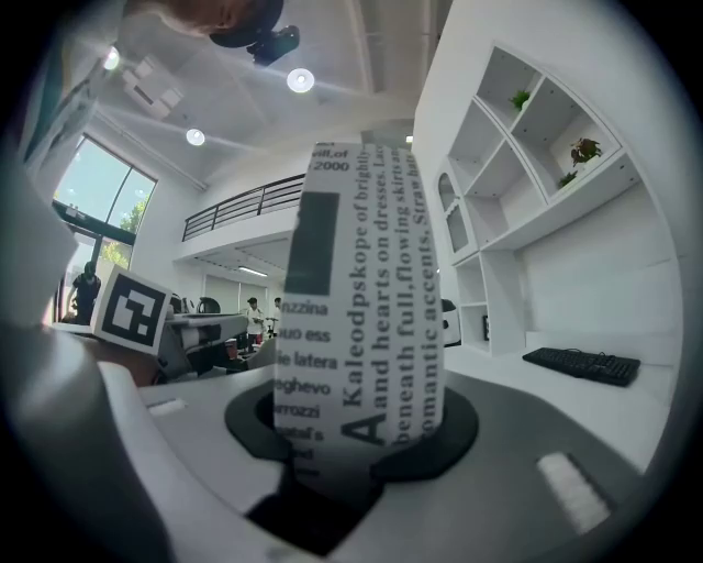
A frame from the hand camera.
Does the spot at (272,178) lie farther from the camera than the spot at (457,148)? Write 1 for yes and 0 for no.
Answer: 1
How far is the spot at (335,139) from me, looking through this camera in feet? Tell me briefly.
Answer: Estimated at 10.4 feet.
Estimate depth: the spot at (243,175). Measure in feet. Tell me briefly.
Answer: I'd estimate 10.6 feet.
How much distance separates the camera from the spot at (325,227) in feet? Tell me briefly.
Answer: The camera is 0.2 feet from the spot at (325,227).
